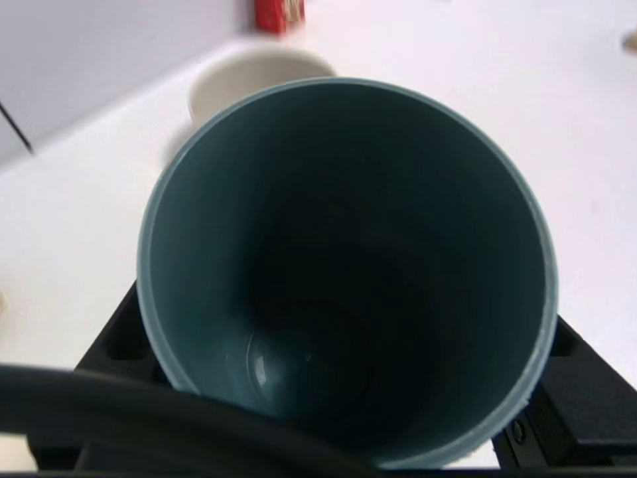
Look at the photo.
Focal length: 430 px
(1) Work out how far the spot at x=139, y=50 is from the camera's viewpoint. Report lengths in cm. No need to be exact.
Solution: Approximately 40 cm.
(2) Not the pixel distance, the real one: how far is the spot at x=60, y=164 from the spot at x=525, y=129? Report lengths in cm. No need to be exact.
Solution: Approximately 40 cm.
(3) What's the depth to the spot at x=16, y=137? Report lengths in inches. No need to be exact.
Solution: Approximately 14 in.
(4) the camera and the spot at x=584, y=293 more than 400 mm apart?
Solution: No.
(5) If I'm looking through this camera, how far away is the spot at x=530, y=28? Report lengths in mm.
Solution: Approximately 453 mm.
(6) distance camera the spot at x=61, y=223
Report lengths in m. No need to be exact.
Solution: Approximately 0.32 m.
